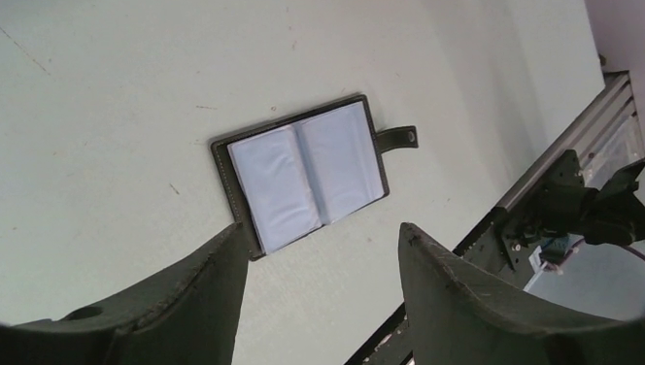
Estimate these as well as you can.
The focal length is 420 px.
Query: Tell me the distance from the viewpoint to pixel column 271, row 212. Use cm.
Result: 34.9 centimeters.
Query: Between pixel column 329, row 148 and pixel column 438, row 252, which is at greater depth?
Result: Pixel column 329, row 148.
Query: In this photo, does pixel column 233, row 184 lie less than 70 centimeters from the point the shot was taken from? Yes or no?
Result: Yes.
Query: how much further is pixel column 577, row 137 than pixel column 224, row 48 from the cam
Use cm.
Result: 28.2 centimeters.
